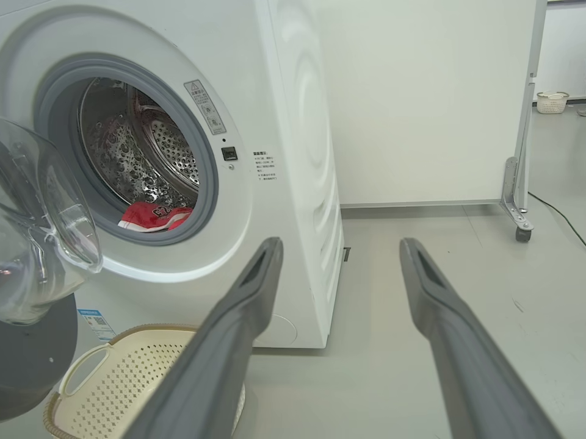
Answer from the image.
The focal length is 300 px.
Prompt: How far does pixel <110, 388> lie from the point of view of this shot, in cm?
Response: 59.9

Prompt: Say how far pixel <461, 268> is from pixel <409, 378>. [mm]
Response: 426

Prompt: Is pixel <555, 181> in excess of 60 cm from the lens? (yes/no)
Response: Yes

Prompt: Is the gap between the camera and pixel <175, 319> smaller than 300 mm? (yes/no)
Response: No

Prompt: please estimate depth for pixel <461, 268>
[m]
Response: 0.851

